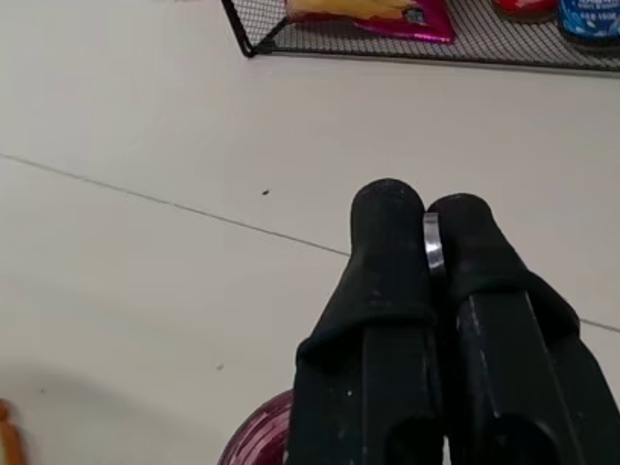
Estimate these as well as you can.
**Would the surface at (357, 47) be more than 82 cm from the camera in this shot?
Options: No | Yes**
No

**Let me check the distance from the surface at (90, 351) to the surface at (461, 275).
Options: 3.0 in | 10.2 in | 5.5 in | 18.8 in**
10.2 in

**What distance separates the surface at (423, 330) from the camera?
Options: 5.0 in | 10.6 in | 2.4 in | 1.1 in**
2.4 in

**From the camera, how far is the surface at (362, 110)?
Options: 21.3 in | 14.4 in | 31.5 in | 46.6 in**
14.4 in

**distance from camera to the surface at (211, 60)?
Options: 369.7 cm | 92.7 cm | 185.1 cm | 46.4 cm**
46.4 cm

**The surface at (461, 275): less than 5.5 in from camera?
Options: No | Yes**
Yes

